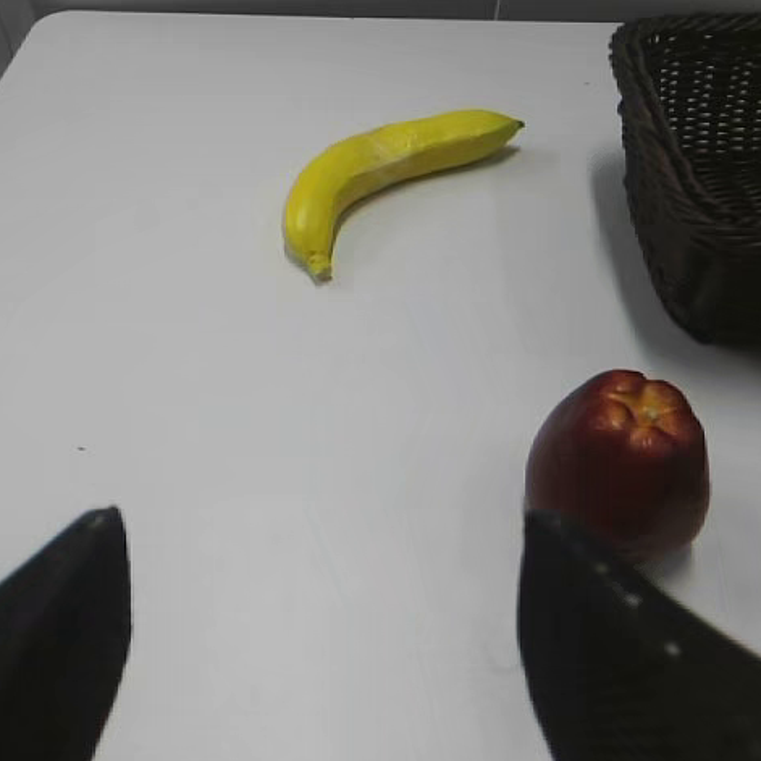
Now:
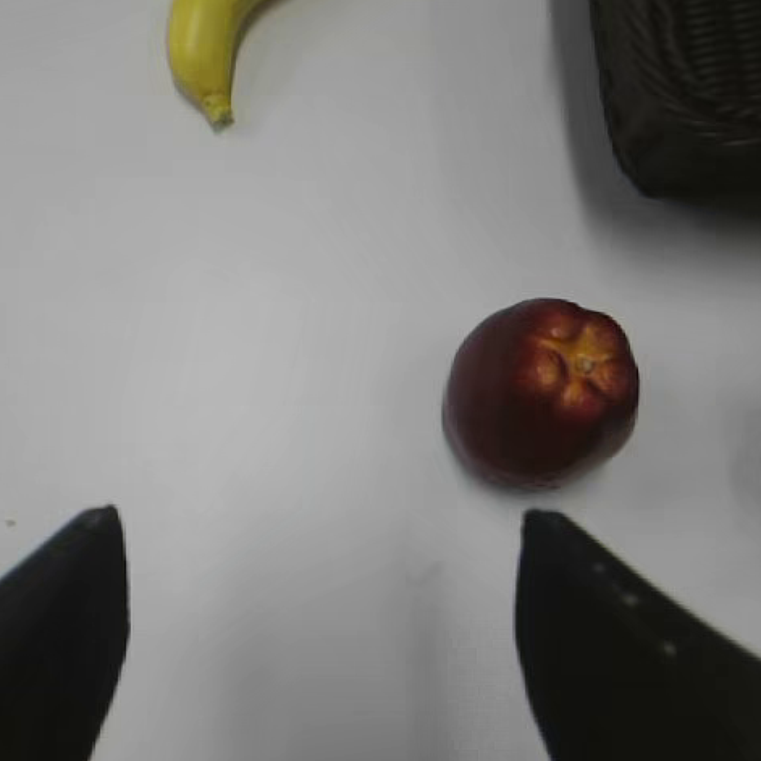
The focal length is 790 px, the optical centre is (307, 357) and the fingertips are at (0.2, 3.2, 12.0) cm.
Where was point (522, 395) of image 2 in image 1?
[594, 439]
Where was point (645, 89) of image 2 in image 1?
[678, 215]
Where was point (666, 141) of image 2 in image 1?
[707, 272]
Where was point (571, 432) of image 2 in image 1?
[643, 475]
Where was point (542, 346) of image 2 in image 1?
[608, 398]
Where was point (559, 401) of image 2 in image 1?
[629, 440]
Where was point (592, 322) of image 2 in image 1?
[652, 384]
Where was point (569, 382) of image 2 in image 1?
[637, 426]
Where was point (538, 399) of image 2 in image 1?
[609, 440]
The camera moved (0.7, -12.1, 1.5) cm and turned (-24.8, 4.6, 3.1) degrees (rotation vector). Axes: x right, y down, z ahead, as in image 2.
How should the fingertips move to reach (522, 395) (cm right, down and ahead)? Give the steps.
Match in image 1: (594, 439)
Lens distortion: small
Corrected for the turn = (594, 439) rotated by (24.8, -4.6, -3.1) degrees = (531, 74)
Parallax in y = 74 − 395 = -321 px
Pixels from centre = 74 − 357 = -283 px
Depth = (focal length × move down − pixels from centre × move ahead) ÷ parallax = (790 × (-12.1) − (-283) × 1.5) ÷ (-321) = (-9559 − (-424.5)) ÷ (-321) = -9134.5 ÷ (-321) = 28.5 cm
Right of the camera = (x − centre x) × depth ÷ focal length = (522 − 307) × 28.5 ÷ 790 = 7.8 cm
Down from the camera = (y − centre y) × depth ÷ focal length = (395 − 357) × 28.5 ÷ 790 = 1.4 cm
Offset = (right, down, depth) − fingertips = (7.8, 1.4, 28.5) − (0.2, 3.2, 12.0) = (7.6, -1.8, 16.5) cm
Between the fingers? no
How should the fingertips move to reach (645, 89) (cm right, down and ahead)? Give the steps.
Match in image 1: (678, 215)
Lens distortion: small
Corrected for the turn = (678, 215) rotated by (24.8, -4.6, -3.1) degrees = (649, -205)
Parallax in y = -205 − 89 = -294 px
Pixels from centre = -205 − 357 = -562 px
Depth = (focal length × move down − pixels from centre × move ahead) ÷ parallax = (790 × (-12.1) − (-562) × 1.5) ÷ (-294) = (-9559 − (-843)) ÷ (-294) = -8716 ÷ (-294) = 29.6 cm
Right of the camera ≈ 12.6 cm
Down from the camera ≈ -9.9 cm
Offset = (right, down, depth) − fingertips = (12.6, -9.9, 29.6) − (0.2, 3.2, 12.0) = (12.4, -13.1, 17.6) cm
Between the fingers? no
